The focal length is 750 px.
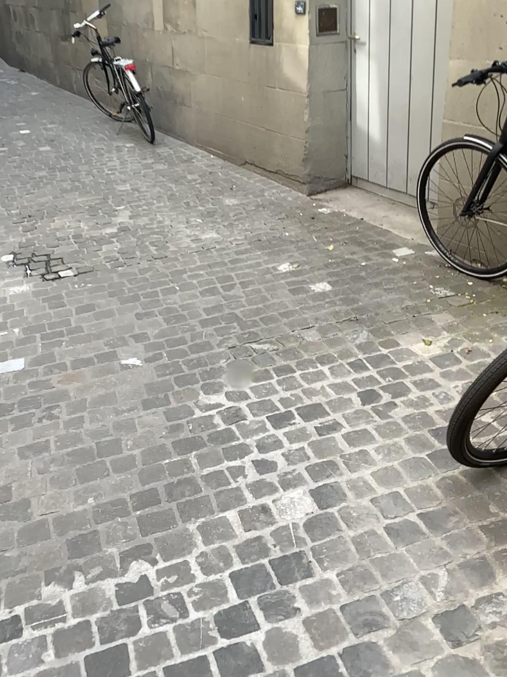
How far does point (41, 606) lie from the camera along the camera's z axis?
199cm

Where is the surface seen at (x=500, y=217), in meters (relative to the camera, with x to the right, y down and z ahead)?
(1.23, -0.60, 3.70)

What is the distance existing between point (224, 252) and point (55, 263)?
3.11 feet

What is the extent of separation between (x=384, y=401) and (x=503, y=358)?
0.81 m

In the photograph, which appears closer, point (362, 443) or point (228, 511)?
point (228, 511)

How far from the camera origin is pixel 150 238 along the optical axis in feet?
14.6

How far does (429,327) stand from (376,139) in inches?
82.5

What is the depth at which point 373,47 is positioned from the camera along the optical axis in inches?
182

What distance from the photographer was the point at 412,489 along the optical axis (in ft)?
7.45

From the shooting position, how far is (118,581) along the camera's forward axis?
2047mm

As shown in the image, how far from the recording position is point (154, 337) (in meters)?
3.30

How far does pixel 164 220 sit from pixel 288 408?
2361 millimetres

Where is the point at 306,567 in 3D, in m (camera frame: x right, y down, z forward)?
(0.14, 0.61, 2.04)

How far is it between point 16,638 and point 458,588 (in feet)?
3.61

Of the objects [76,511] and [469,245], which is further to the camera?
[469,245]

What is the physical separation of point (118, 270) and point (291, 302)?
1.06 m

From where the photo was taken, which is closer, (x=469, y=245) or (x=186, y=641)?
(x=186, y=641)

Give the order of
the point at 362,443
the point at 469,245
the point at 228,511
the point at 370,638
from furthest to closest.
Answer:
the point at 469,245
the point at 362,443
the point at 228,511
the point at 370,638

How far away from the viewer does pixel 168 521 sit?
225cm

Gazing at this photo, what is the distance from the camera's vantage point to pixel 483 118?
360 cm

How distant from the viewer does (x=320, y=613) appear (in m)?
1.90

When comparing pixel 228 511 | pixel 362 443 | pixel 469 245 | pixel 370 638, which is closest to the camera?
pixel 370 638

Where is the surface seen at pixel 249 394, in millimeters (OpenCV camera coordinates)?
(-14, 206, 2831)
